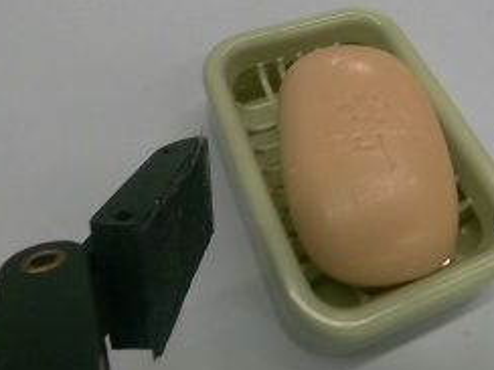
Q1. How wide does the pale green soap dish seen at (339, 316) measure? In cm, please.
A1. About 8.6 centimeters.

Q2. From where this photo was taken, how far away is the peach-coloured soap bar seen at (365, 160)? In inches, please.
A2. About 5.5 inches.

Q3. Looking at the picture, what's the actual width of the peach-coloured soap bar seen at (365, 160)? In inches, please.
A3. About 2.1 inches.

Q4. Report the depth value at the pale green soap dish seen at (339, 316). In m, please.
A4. About 0.124 meters.

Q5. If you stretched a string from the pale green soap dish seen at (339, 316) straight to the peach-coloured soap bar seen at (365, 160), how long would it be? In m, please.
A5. About 0.047 meters.

